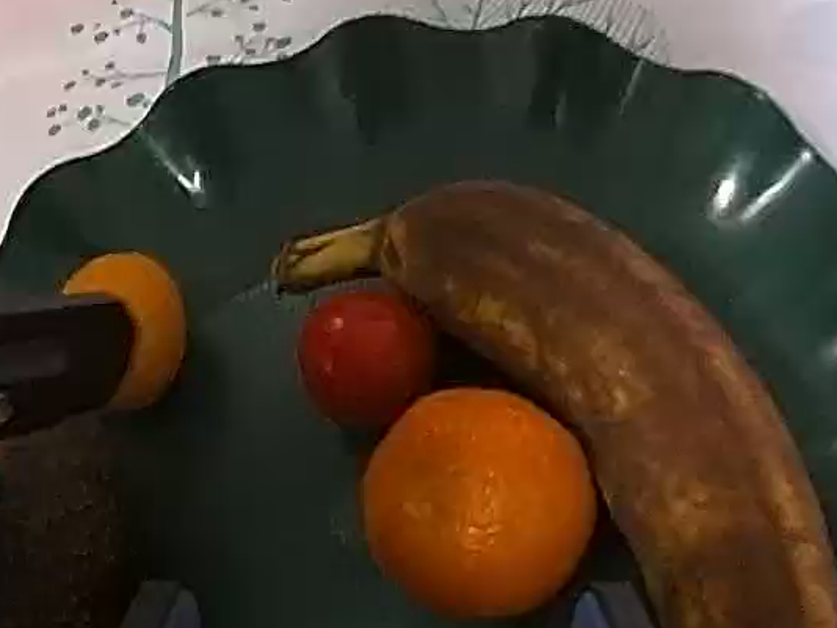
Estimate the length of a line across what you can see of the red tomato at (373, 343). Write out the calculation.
True span ~ 2.7 cm
Opposite edges: (316, 402), (413, 304)
Span in the image = sqrt((413 - 316)**2 + (402 - 304)**2) = 138 px
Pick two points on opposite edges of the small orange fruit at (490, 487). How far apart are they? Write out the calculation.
True span ~ 3.8 cm
Opposite edges: (411, 594), (546, 413)
Span in the image = sqrt((546 - 411)**2 + (594 - 413)**2) = 226 px
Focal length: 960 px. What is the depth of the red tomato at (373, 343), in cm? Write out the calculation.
Distance = focal length * true span / span in the image = 960 * 2.7 / 138 = 18.8 cm
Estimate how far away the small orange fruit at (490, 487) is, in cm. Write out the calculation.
Distance = focal length * true span / span in the image = 960 * 3.8 / 226 = 16.1 cm
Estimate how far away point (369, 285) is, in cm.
19.9
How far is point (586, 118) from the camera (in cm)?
20.9
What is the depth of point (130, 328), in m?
0.145
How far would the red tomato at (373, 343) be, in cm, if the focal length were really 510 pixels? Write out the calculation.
Distance = focal length * true span / span in the image = 510 * 2.7 / 138 = 10.0 cm
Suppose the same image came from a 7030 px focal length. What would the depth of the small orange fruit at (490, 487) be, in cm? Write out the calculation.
Distance = focal length * true span / span in the image = 7030 * 3.8 / 226 = 118.2 cm
